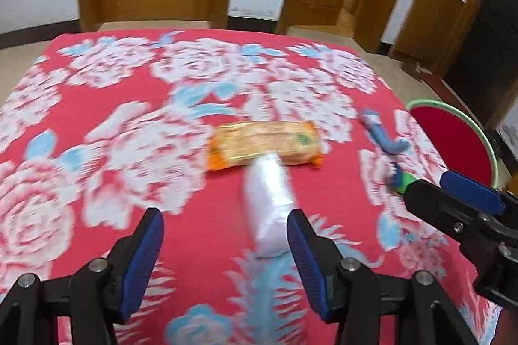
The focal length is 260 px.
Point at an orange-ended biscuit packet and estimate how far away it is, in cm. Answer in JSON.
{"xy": [237, 143], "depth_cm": 20.8}
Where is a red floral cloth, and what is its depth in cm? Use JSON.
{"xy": [102, 134], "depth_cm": 22.0}
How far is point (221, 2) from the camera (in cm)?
150.0
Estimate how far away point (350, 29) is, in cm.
225.5
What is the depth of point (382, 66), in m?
1.794
